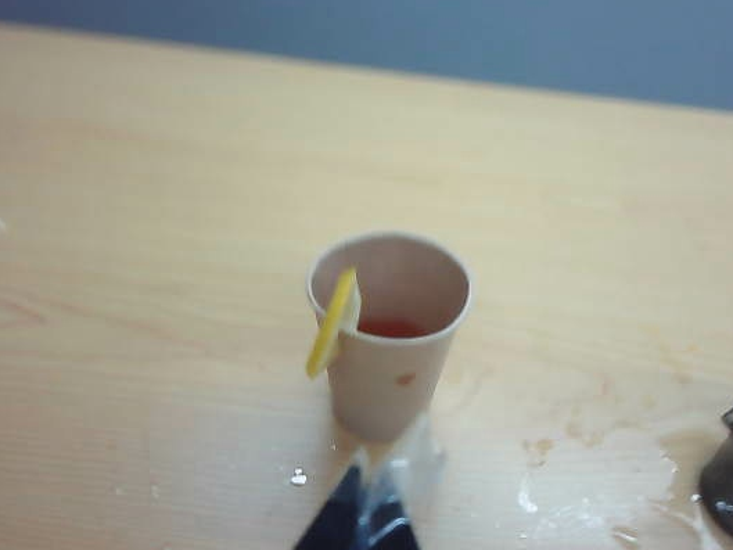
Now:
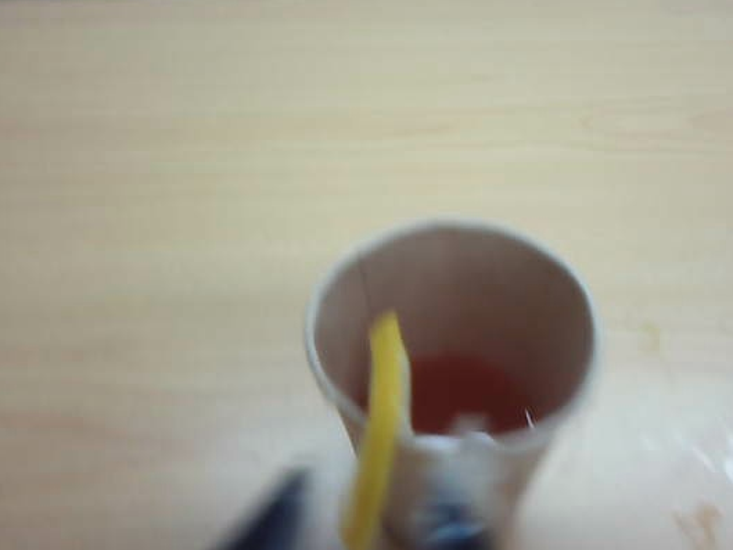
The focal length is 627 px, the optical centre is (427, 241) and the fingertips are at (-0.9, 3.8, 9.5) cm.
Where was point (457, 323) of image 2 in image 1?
[402, 297]
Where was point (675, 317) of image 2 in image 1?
[562, 331]
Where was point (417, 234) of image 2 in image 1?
[383, 238]
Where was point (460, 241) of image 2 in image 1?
[408, 246]
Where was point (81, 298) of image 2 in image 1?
[163, 254]
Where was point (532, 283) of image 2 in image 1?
[444, 273]
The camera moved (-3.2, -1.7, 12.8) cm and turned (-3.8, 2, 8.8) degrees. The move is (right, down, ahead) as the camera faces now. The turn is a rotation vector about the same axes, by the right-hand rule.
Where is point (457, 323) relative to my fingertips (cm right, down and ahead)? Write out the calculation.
In image 1: (402, 297)
Lens distortion: small
With the camera's turn undone = (402, 297) rotated by (3.8, -2, -8.8) degrees = (386, 260)
Parallax in x = 386 − 457 = -71 px
Pixels from centre = 386 − 427 = -41 px
Depth = (focal length × move right − pixels from centre × move ahead) / parallax = (627 × (-3.2) − (-41) × 12.8) / (-71) = (-2006.4 − (-524.8)) / (-71) = -1481.6 / (-71) = 20.9 cm
Right of the camera = (x − centre x) × depth / focal length = (457 − 427) × 20.9 / 627 = 1.0 cm
Down from the camera = (y − centre y) × depth / focal length = (323 − 241) × 20.9 / 627 = 2.7 cm
Offset = (right, down, depth) − fingertips = (1.0, 2.7, 20.9) − (-0.9, 3.8, 9.5) = (1.9, -1.1, 11.4) cm
Between the fingers? no
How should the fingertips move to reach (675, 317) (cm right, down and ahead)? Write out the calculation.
In image 1: (562, 331)
Lens distortion: small
With the camera's turn undone = (562, 331) rotated by (3.8, -2, -8.8) degrees = (547, 269)
Parallax in x = 547 − 675 = -128 px
Pixels from centre = 547 − 427 = 120 px
Depth = (focal length × move right − pixels from centre × move ahead) / parallax = (627 × (-3.2) − 120 × 12.8) / (-128) = (-2006.4 − 1536) / (-128) = -3542.4 / (-128) = 27.7 cm
Right of the camera = (x − centre x) × depth / focal length = (675 − 427) × 27.7 / 627 = 11.0 cm
Down from the camera = (y − centre y) × depth / focal length = (317 − 241) × 27.7 / 627 = 3.4 cm
Offset = (right, down, depth) − fingertips = (11.0, 3.4, 27.7) − (-0.9, 3.8, 9.5) = (11.9, -0.4, 18.2) cm
Between the fingers? no
